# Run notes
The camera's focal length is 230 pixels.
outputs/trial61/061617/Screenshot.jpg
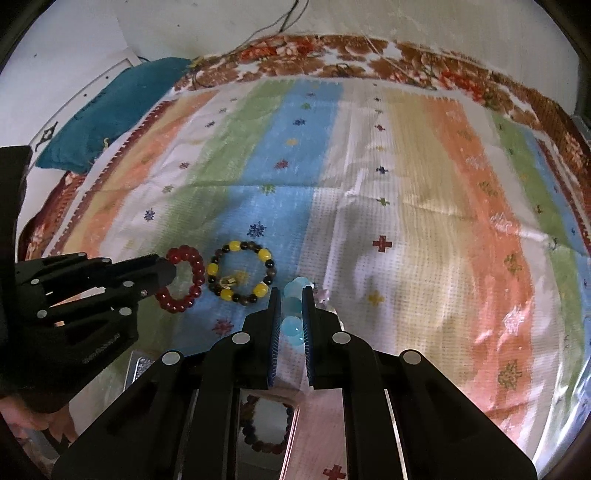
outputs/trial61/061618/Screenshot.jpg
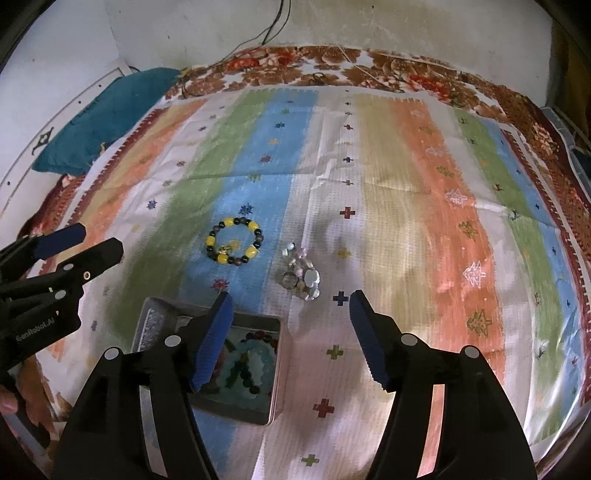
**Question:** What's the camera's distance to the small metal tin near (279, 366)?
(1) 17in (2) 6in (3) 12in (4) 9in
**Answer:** 2

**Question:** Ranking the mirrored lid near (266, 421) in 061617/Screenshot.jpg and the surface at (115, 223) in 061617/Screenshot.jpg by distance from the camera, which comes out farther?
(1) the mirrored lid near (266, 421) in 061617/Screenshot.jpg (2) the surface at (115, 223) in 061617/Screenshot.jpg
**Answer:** 2

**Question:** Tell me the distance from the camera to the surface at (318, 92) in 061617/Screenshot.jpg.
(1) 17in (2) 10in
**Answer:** 1

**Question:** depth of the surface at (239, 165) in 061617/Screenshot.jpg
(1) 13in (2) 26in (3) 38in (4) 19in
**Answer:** 1

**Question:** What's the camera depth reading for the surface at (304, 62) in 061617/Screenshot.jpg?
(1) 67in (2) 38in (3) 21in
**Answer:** 3

